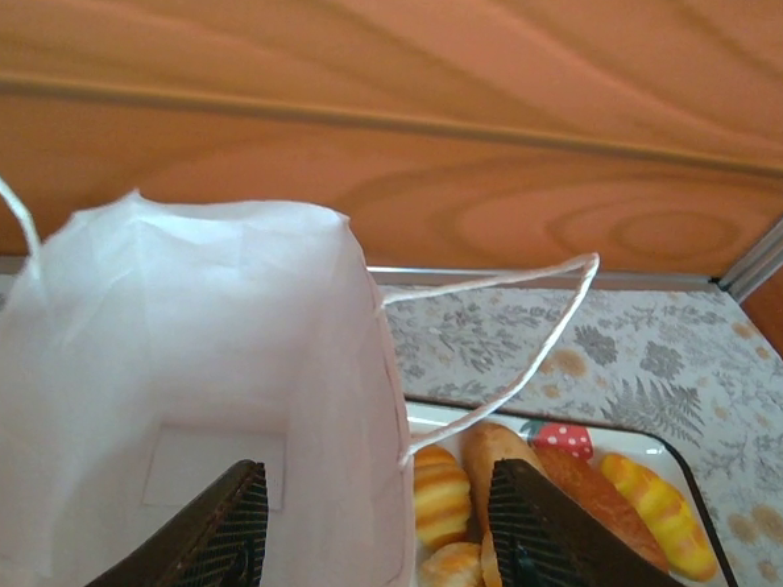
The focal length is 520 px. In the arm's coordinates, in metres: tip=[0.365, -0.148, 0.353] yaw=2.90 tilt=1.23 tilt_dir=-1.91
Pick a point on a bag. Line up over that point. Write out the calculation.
Bag: at (186, 387)
Where the gripper would land: below the image
Error right in the image ≈ -0.086 m
Error up in the image ≈ 0.191 m
Image right, in the arm's axes = (cos(yaw), sin(yaw)) = (cos(2.90), sin(2.90)) = (-0.971, 0.239)
Image up, in the arm's axes = (-sin(yaw), cos(yaw)) = (-0.239, -0.971)
Move = error right * image right + error up * image up = -0.086 * (-0.971, 0.239) + 0.191 * (-0.239, -0.971) = (0.038, -0.206) m
New position = tip + move = (0.365, -0.148) + (0.038, -0.206) = (0.403, -0.354) m
Length of the move = sqrt(0.038^2 + (-0.206)^2) = 0.209 m
Lined up already (within 0.02 m)? 0.209 >= 0.02, so no
